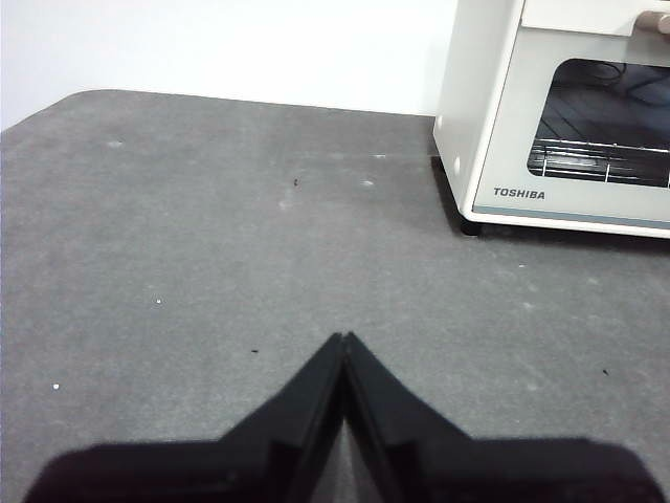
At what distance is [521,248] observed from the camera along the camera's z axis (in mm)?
406

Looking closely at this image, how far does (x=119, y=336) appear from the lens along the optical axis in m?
0.285

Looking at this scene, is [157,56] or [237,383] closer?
[237,383]

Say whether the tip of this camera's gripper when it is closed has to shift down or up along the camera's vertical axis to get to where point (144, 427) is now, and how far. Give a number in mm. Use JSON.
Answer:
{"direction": "down", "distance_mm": 60}

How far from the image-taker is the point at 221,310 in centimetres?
31.2

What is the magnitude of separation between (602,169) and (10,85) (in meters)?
0.761

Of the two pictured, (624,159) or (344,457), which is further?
(624,159)

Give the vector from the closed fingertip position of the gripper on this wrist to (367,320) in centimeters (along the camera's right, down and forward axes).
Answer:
(1.7, 1.8, 18.3)

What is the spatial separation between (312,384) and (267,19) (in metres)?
0.636

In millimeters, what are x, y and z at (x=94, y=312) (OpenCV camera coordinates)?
(-156, 38, 301)

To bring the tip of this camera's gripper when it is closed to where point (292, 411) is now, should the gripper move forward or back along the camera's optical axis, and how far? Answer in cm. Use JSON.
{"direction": "back", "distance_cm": 4.5}

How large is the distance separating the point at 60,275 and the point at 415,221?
11.16 inches

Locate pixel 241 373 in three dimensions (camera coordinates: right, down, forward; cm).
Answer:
(-5.7, 6.9, 26.9)

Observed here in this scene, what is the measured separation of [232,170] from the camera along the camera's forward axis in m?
0.493

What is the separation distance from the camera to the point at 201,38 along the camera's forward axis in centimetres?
64.5

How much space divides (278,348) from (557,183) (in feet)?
0.810

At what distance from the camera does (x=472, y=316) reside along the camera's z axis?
32.6 cm

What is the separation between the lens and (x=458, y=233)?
1.378 ft

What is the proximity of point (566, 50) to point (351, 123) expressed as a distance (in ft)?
1.174

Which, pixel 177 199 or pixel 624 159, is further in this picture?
pixel 177 199

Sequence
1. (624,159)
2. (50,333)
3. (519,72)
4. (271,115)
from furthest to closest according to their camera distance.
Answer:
(271,115)
(624,159)
(519,72)
(50,333)

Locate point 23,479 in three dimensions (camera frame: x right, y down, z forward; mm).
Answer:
(-141, 100, 209)

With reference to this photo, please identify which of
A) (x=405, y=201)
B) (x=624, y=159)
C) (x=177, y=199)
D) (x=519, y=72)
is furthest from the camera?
(x=405, y=201)

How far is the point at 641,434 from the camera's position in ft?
0.838

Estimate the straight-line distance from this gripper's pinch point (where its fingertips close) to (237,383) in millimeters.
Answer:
150

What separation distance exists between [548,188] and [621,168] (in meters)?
0.054

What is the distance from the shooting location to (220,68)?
66.5cm
